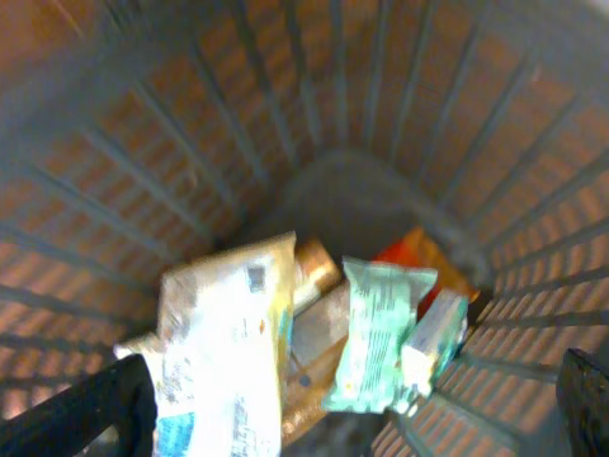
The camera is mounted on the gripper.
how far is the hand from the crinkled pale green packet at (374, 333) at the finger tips 23.7 cm from the fingertips.
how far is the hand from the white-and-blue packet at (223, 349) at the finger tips 25.9 cm from the fingertips.
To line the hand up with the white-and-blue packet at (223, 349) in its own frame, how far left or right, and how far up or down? Aligning the claw with the white-and-blue packet at (223, 349) in gripper coordinates takes 10.5 cm to the left and 15.5 cm down.
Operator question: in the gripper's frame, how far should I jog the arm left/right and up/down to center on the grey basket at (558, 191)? In gripper coordinates, pointing the fingers straight at the grey basket at (558, 191) calls for a shift of 13.6 cm to the right and 2.7 cm down.
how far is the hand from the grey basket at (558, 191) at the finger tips 23.6 cm from the fingertips.
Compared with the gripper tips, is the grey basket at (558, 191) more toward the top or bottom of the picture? The grey basket at (558, 191) is closer to the top edge than the gripper tips.
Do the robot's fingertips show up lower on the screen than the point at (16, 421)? No.
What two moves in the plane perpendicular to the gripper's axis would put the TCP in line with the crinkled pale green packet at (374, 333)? Move the gripper 1.4 cm to the right and 14.5 cm down.
